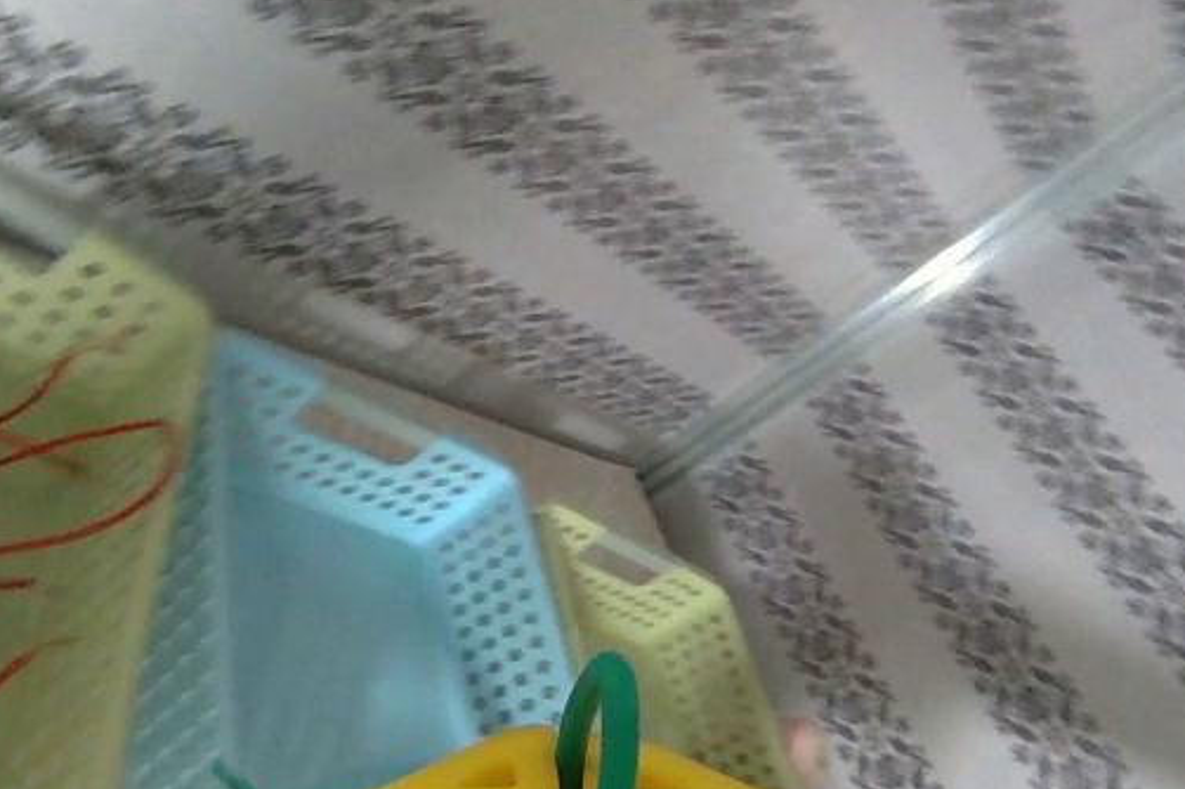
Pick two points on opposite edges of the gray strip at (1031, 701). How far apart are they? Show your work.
Actual span ~ 6.5 cm
Opposite edges: (997, 723), (1067, 679)
Span in the image = sqrt((1067 - 997)**2 + (723 - 679)**2) = 83 px
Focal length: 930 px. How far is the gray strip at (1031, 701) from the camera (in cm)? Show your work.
Distance = focal length * actual span / span in the image = 930 * 6.5 / 83 = 72.8 cm
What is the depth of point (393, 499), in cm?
55.1
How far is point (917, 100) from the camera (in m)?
0.68
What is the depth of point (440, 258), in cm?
63.9
